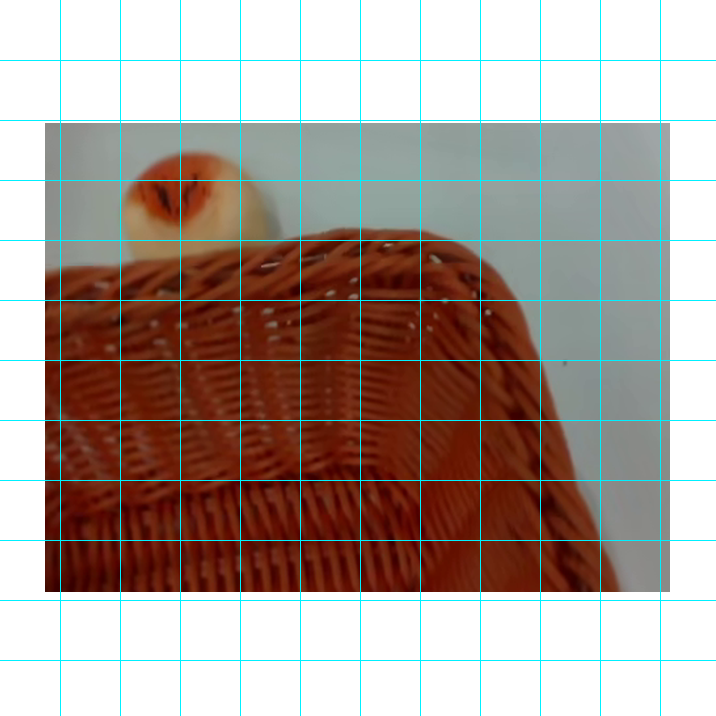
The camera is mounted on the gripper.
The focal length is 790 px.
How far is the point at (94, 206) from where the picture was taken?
41 centimeters.
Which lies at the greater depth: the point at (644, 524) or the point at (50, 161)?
The point at (50, 161).
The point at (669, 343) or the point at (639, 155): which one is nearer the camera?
The point at (669, 343).
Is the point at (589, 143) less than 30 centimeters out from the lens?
No.
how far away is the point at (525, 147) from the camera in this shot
43 centimeters.
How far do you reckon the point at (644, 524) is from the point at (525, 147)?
21 centimeters.
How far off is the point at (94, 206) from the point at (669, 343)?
29 centimeters.
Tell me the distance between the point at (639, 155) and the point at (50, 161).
31 centimeters.
